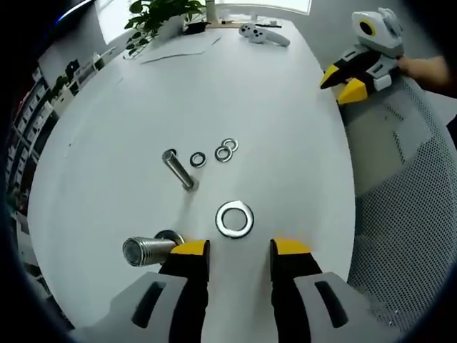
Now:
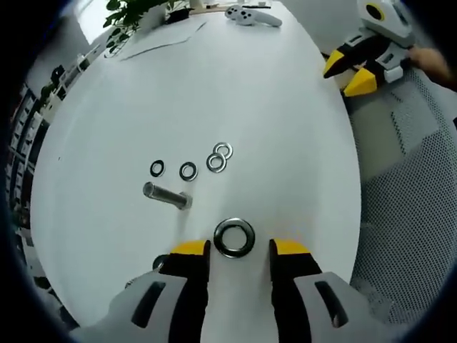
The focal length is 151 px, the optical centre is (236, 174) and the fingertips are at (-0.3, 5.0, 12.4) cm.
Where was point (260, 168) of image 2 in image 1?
[261, 162]
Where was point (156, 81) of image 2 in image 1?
[173, 84]
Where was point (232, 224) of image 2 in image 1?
[233, 206]
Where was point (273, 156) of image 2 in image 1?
[273, 153]
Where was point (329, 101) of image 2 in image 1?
[326, 112]
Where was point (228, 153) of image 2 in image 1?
[235, 146]
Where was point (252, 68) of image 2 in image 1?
[260, 81]
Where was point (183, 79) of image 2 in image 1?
[198, 85]
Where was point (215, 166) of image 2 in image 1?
[222, 157]
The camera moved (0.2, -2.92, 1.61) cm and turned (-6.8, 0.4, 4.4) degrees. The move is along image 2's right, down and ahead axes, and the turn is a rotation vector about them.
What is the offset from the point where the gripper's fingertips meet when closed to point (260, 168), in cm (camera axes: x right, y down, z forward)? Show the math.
Same point in image 1: (261, 162)
Lens distortion: small
Corrected for the turn = (261, 162) rotated by (6.8, -0.4, -4.4) degrees = (259, 142)
Shift in y = 142 - 168 = -26 px
Pixels from centre = 142 - 174 = -32 px
Depth = (focal length · move down - pixels from centre · move ahead) / shift = (151 · (-2.92) - (-32) · 1.61) / (-26) = (-440.92 - (-51.52)) / (-26) = -389.4 / (-26) = 15.0 cm
Right of the camera = (x - centre x) · depth / focal length = (260 - 236) · 15.0 / 151 = 2.4 cm
Down from the camera = (y - centre y) · depth / focal length = (168 - 174) · 15.0 / 151 = -0.6 cm
Offset = (right, down, depth) - fingertips = (2.4, -0.6, 15.0) - (-0.3, 5.0, 12.4) = (2.7, -5.6, 2.6) cm
Would closing now pinch that exact spot? no
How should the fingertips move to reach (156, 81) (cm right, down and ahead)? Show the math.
Same point in image 1: (173, 84)
Lens distortion: too large to triangulate
Estimated depth ≈ 19.5 cm
Right of the camera ≈ -13.7 cm
Down from the camera ≈ -15.9 cm
Offset = (right, down, depth) - fingertips = (-13.7, -15.9, 19.5) - (-0.3, 5.0, 12.4) = (-13.4, -20.9, 7.1) cm
Would closing now pinch that exact spot? no
